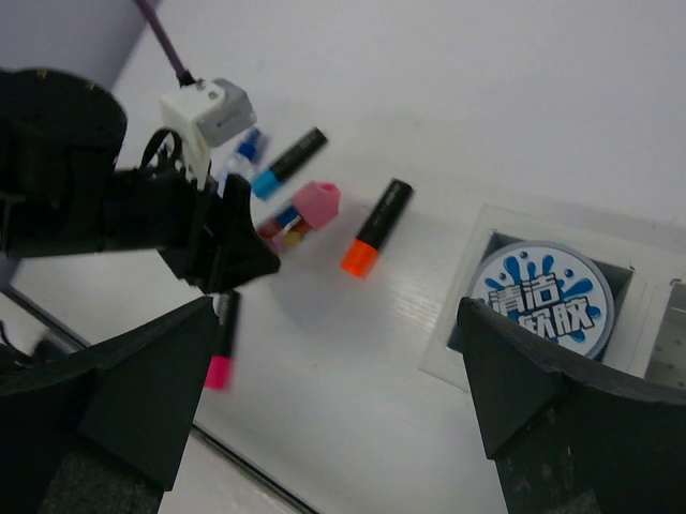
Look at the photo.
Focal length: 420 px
[request] What is the remaining forward travel for the fingers to reach the dotted-lid tin at (541, 298) in cm? Reply in plain English.
[reply] The remaining forward travel before the fingers are even with the dotted-lid tin at (541, 298) is 2.8 centimetres.
[request] So is the dotted-lid tin at (541, 298) left of the fingers, or right of them? Reply in plain English.
[reply] To grasp the dotted-lid tin at (541, 298), the jaws have to slide right.
[request] What is the lateral distance, with direction, from the gripper tips to the white organizer at (438, 358) in cm? Reply in plain English.
[reply] The arm's lateral step to align the jaws with the white organizer at (438, 358) is 5.5 centimetres right.
